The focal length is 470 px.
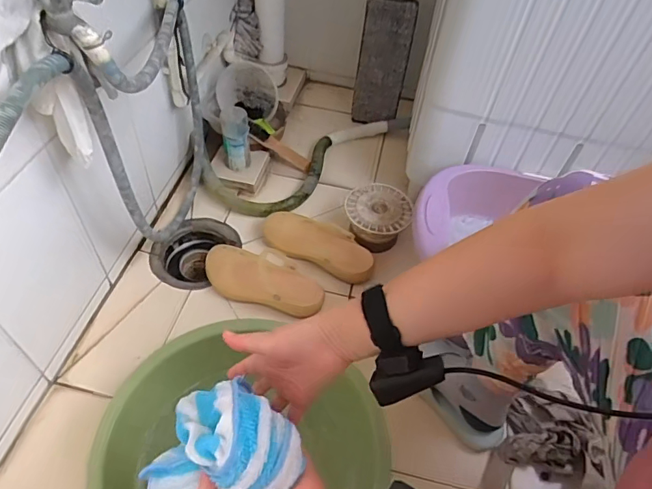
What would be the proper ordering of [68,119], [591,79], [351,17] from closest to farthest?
[68,119], [591,79], [351,17]

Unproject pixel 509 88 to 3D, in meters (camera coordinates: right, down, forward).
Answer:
(0.330, -0.282, 0.848)

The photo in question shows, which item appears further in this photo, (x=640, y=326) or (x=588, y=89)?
(x=588, y=89)

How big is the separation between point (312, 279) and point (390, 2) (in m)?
0.69

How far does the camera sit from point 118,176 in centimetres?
68.9

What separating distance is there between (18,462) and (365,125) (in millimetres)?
1048

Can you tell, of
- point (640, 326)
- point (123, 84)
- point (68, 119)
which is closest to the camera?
point (640, 326)

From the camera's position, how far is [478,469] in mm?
741

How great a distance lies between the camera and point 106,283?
867mm

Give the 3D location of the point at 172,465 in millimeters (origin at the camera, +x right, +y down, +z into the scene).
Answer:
(-142, 204, 428)

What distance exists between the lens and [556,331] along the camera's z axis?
497 millimetres

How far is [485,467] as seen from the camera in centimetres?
74.0

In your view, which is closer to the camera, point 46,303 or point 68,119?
point 68,119

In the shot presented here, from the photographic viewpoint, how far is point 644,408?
0.44 metres

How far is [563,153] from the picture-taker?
2.884ft

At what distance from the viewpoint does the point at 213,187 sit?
3.423 feet

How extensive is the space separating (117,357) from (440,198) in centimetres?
63.8

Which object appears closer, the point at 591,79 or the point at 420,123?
the point at 591,79

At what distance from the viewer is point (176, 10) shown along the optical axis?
0.79 meters

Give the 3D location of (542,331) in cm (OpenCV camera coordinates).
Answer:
(23.5, 9.5, 51.0)

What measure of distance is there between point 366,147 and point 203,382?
78.5 cm

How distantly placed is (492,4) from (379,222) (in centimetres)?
43.2

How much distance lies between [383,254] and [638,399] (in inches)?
23.87
